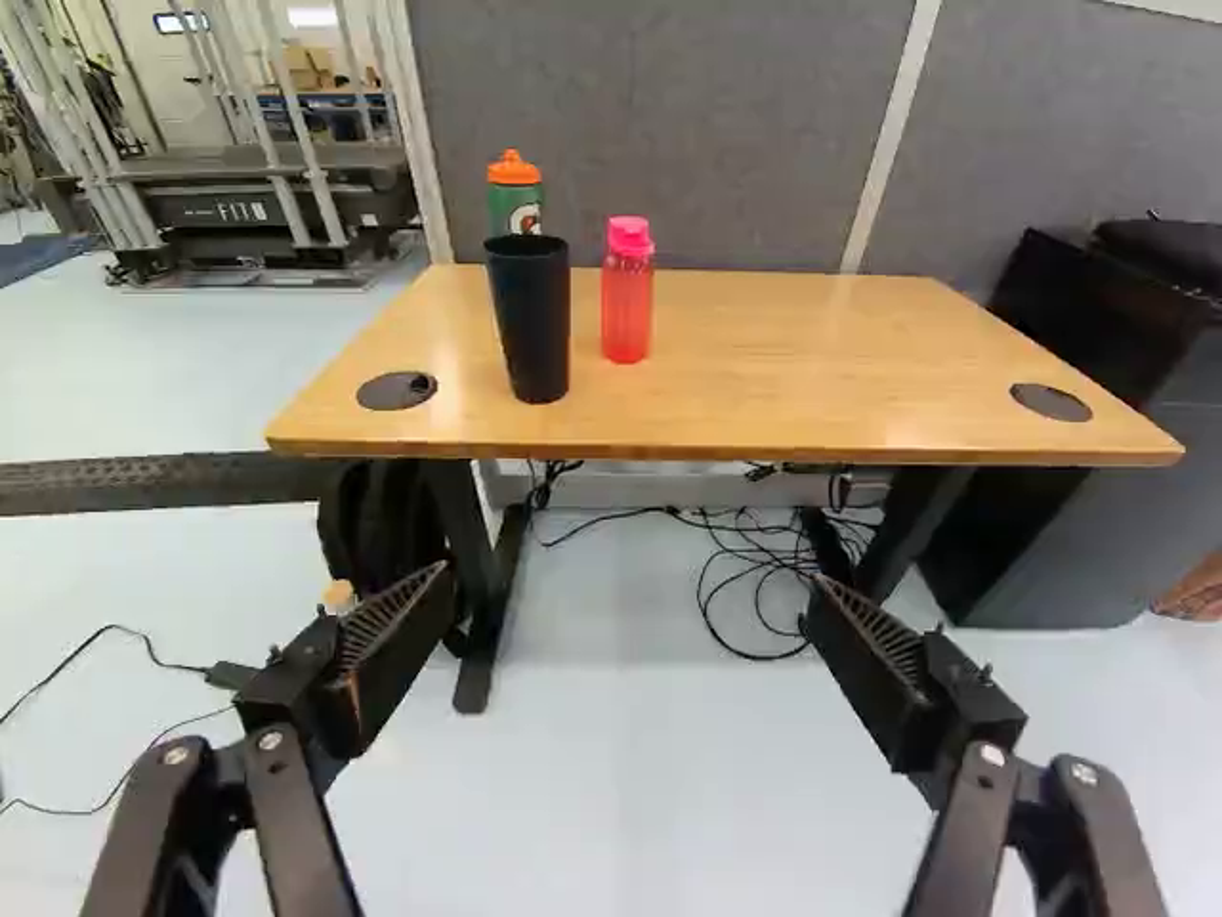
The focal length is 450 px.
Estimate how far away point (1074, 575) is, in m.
0.976
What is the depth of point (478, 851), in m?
0.778
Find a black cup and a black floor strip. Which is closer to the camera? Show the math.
Black cup: at (527, 266), depth ≈ 45.0 cm
Black floor strip: at (197, 478), depth ≈ 148.1 cm
Comparison: 45.0 < 148.1
Answer: black cup
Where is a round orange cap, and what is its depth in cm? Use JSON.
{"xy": [510, 170], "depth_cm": 60.8}
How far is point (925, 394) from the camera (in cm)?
60.3
